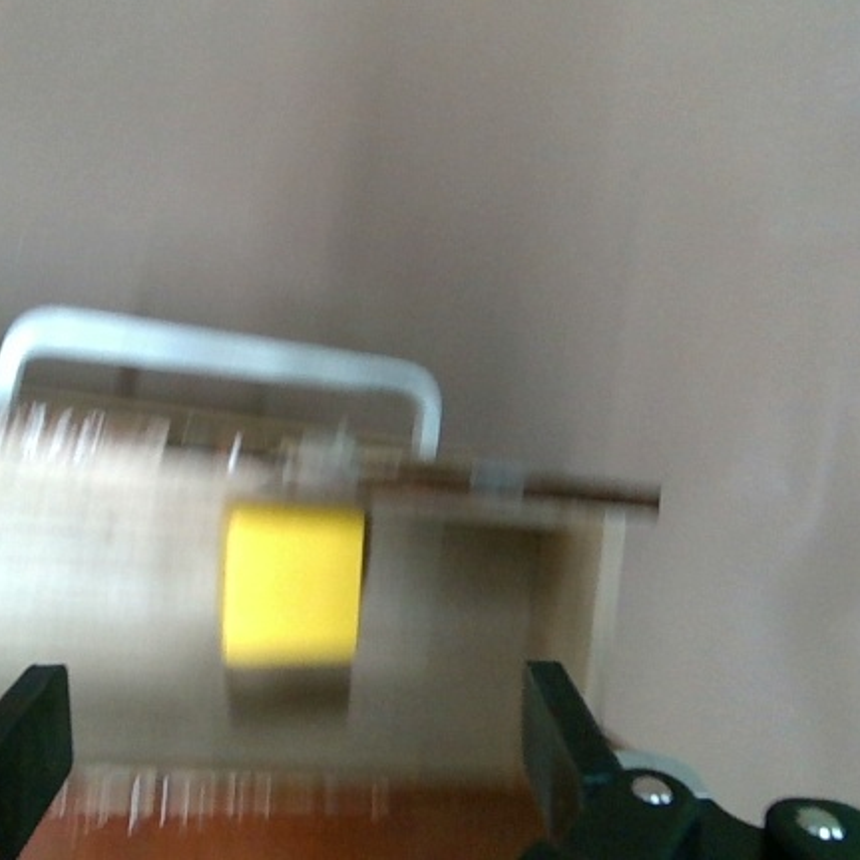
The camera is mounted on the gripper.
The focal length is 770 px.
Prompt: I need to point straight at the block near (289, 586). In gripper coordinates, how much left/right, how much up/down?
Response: The sideways and vertical offset from the gripper's axis to the block near (289, 586) is 0.011 m left and 0.025 m down.

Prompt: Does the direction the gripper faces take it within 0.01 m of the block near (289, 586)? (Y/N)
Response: N.

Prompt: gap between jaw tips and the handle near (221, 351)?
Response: The gap from the gripper tips to the handle near (221, 351) is around 0.292 m.

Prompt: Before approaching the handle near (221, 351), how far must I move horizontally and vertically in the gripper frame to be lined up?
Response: The in-plane displacement from the gripper axis to the handle near (221, 351) amounts to 0.060 m left and 0.060 m up.

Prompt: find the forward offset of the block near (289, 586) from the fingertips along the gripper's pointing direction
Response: Along the tool axis, the block near (289, 586) sits beyond the tool tip by 0.133 m.

